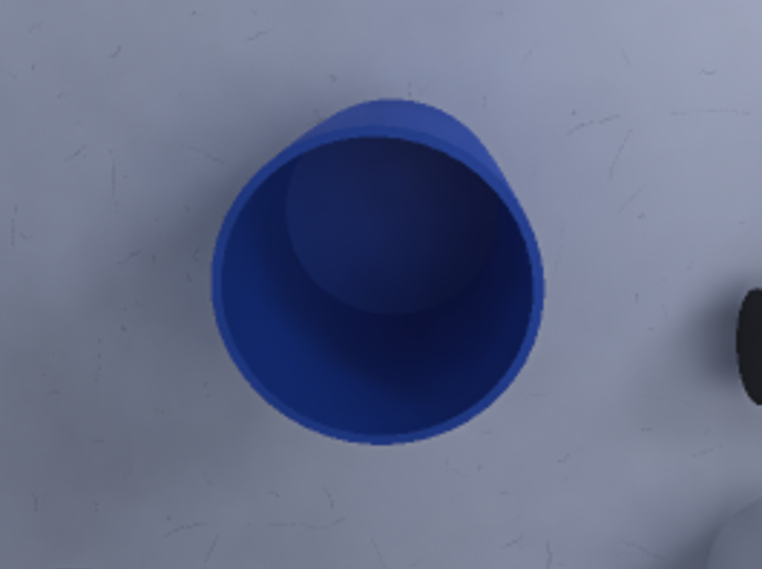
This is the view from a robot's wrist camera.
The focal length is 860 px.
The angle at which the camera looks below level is 72°.
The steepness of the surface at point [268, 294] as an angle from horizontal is 89°.
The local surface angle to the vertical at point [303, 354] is 1°.
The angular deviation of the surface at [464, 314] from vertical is 2°.
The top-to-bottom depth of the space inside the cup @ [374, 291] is 10.1 cm.
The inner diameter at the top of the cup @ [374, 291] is 8.7 cm.
